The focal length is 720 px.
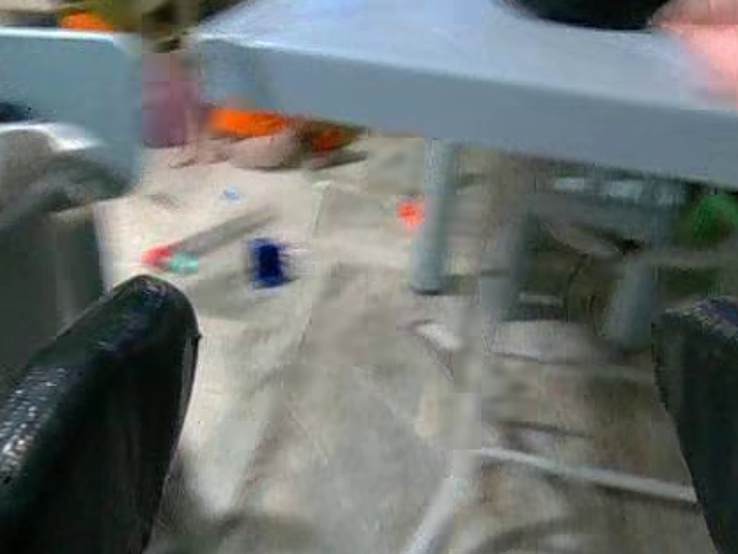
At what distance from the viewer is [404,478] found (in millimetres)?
1086

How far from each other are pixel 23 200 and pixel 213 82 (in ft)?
0.839

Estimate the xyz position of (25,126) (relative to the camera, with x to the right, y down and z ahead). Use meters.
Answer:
(-0.292, -0.128, 0.605)

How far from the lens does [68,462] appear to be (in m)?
0.064

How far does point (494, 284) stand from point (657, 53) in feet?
1.567

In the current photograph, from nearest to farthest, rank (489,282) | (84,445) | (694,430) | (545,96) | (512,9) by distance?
1. (84,445)
2. (694,430)
3. (545,96)
4. (512,9)
5. (489,282)

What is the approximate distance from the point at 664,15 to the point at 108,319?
1.567ft

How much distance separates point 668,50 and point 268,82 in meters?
0.237

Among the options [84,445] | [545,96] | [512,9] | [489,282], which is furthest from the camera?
[489,282]

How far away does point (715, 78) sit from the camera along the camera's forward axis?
387 mm

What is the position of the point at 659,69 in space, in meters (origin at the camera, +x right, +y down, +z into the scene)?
(0.161, -0.115, 0.396)

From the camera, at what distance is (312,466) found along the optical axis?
1.100 m

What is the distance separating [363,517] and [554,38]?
78.1cm

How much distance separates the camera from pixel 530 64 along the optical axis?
1.275 ft

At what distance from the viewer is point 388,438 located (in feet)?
3.773

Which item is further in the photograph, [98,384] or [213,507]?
[213,507]

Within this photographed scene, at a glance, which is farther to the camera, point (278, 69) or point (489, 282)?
point (489, 282)

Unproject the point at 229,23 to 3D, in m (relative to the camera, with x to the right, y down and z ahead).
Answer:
(-0.088, -0.159, 0.446)

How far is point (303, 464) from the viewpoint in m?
1.103

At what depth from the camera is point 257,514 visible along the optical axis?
1030mm

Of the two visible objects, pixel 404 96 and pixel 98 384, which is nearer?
pixel 98 384

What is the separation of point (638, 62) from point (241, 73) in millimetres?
227

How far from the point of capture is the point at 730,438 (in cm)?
8.3
